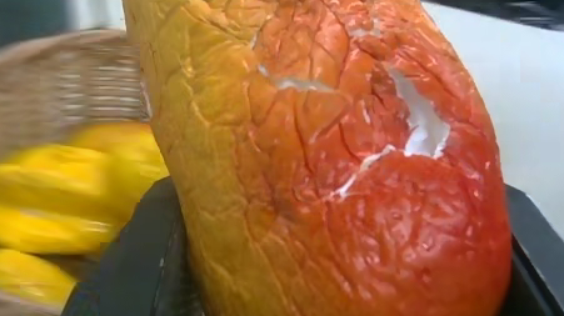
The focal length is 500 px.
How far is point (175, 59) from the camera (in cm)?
7.5
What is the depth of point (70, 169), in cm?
24.7
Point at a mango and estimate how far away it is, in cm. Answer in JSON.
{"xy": [310, 130], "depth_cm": 6.2}
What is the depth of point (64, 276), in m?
0.23
